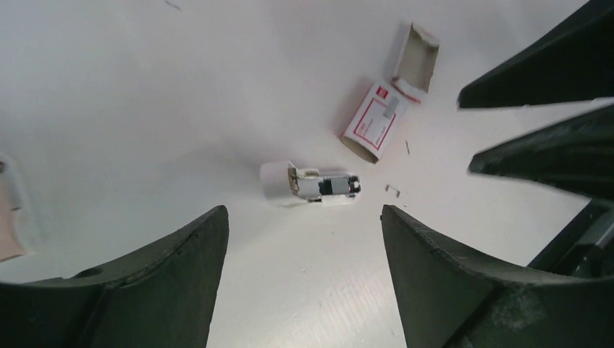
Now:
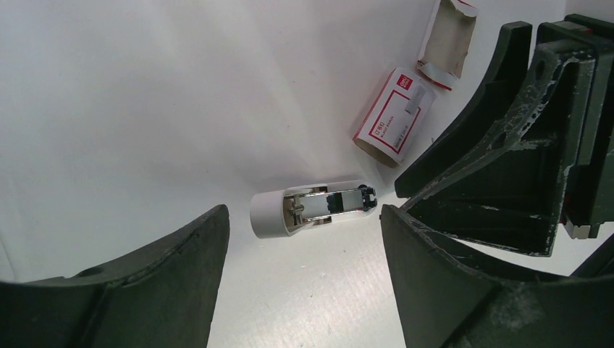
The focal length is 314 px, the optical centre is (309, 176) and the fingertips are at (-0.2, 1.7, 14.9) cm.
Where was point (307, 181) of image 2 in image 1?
[300, 166]
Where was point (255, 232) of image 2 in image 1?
[266, 195]
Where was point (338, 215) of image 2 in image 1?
[327, 198]
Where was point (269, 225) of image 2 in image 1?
[278, 187]
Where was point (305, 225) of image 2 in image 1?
[302, 200]
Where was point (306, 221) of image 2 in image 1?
[302, 198]
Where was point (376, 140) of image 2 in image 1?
[359, 137]
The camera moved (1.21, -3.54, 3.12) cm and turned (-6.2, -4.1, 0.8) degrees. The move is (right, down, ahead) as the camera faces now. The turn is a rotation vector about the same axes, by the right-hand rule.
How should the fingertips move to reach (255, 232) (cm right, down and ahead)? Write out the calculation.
In image 1: (266, 195)
Lens distortion: small
Without the rotation = (266, 195) rotated by (6.2, 4.1, -0.8) degrees = (289, 161)
Disparity in y = 161 - 232 = -71 px
Pixels from centre = 161 - 176 = -15 px
Depth = (focal length × move down - pixels from centre × move ahead) / disparity = (314 × (-3.54) - (-15) × 3.12) / (-71) = (-1111.56 - (-46.8)) / (-71) = -1064.76 / (-71) = 15.0 cm
Right of the camera = (x - centre x) × depth / focal length = (255 - 309) × 15.0 / 314 = -2.6 cm
Down from the camera = (y - centre y) × depth / focal length = (232 - 176) × 15.0 / 314 = 2.7 cm
From the fingertips = (right, down, depth) - fingertips = (-2.6, 2.7, 15.0) - (-0.2, 1.7, 14.9) = (-2.4, 1.0, 0.1) cm
Is that point where the fingertips would close? maybe
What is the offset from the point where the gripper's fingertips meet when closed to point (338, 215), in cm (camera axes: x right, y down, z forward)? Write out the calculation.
In image 1: (327, 198)
Lens distortion: small
Without the rotation = (327, 198) rotated by (6.2, 4.1, -0.8) degrees = (350, 164)
Disparity in y = 164 - 215 = -51 px
Pixels from centre = 164 - 176 = -12 px
Depth = (focal length × move down - pixels from centre × move ahead) / disparity = (314 × (-3.54) - (-12) × 3.12) / (-51) = (-1111.56 - (-37.44)) / (-51) = -1074.12 / (-51) = 21.1 cm
Right of the camera = (x - centre x) × depth / focal length = (338 - 309) × 21.1 / 314 = 1.9 cm
Down from the camera = (y - centre y) × depth / focal length = (215 - 176) × 21.1 / 314 = 2.6 cm
From the fingertips = (right, down, depth) - fingertips = (1.9, 2.6, 21.1) - (-0.2, 1.7, 14.9) = (2.1, 0.9, 6.2) cm
Is that point where the fingertips would close? no
